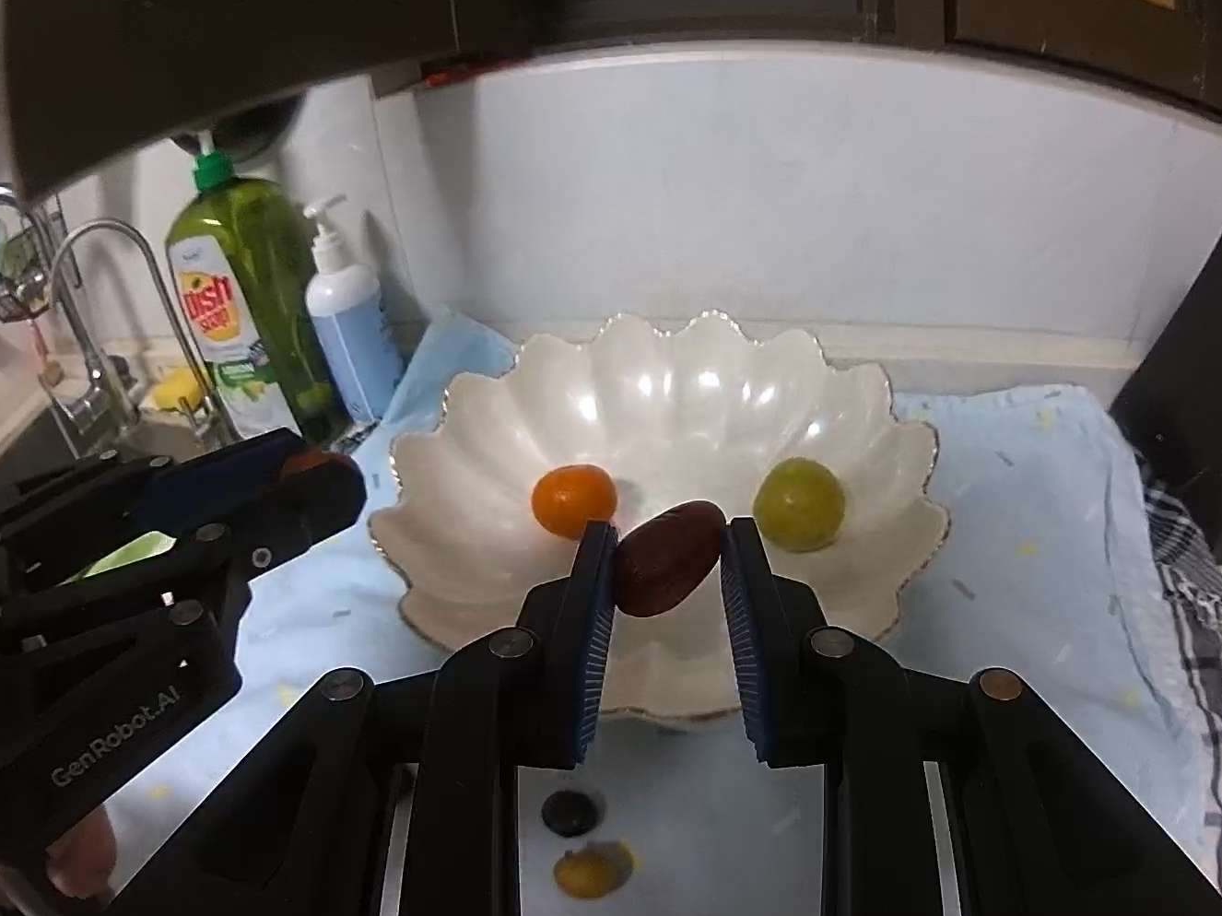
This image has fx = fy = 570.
Question: Would a gripper entering from the right border of the photo reach the blue cloth at pixel 1041,581 sooner than one entering from the left border?
[A] yes
[B] no
Answer: [A]

Question: If a photographer sorted just the green fruit at pixel 801,498 and the dark maroon oval fruit at pixel 663,556 into near and far layers, would the green fruit at pixel 801,498 go in the foreground or the background?
[A] the foreground
[B] the background
Answer: [B]

